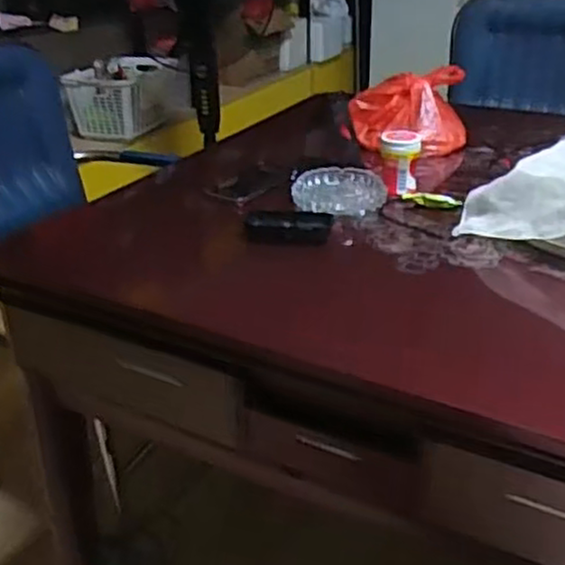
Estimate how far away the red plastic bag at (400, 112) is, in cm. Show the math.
Edges: (350, 120), (462, 121)
Real size ≈ 19.5 cm
Size in the image = √((462 − 350)² + (121 − 120)²) = 112 px
Focal length ≈ 710 px
Distance = focal length × real size ÷ size in the image = 710 × 19.5 ÷ 112 = 123.6 cm
